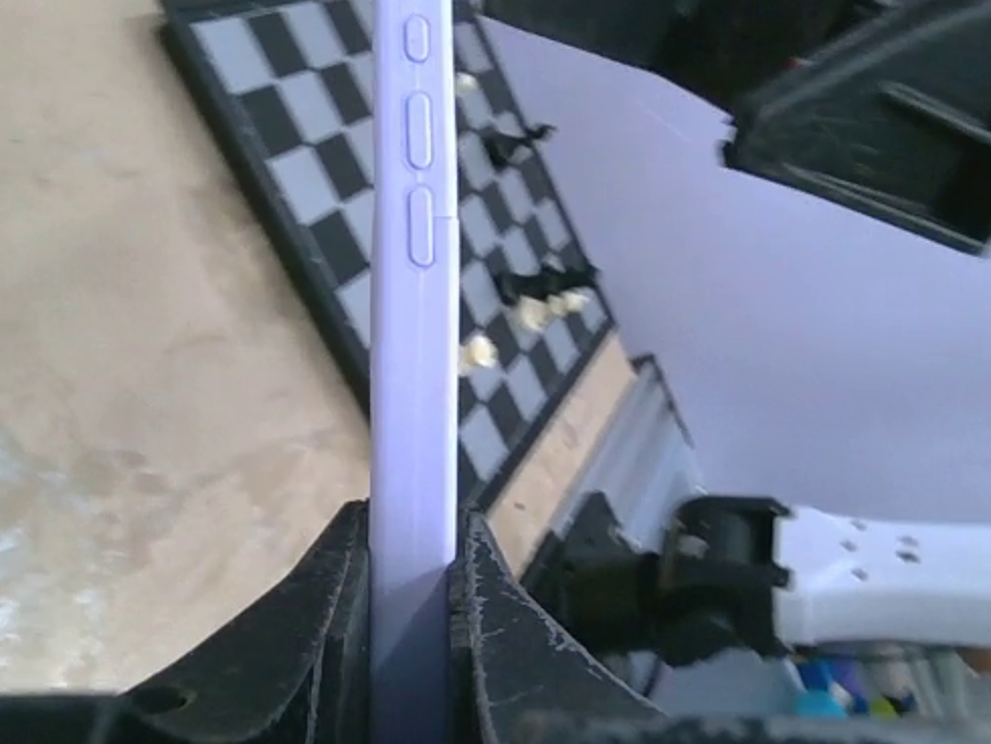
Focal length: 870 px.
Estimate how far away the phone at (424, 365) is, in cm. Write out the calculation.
Real size ≈ 1.2 cm
Endpoints: (371, 365), (456, 366)
Apparent size = √((456 − 371)² + (366 − 365)²) = 85 px
Depth = focal length × real size ÷ apparent size = 870 × 1.2 ÷ 85 = 12.3 cm
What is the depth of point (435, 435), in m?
0.12
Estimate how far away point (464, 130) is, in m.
0.59
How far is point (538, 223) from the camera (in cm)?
65.4
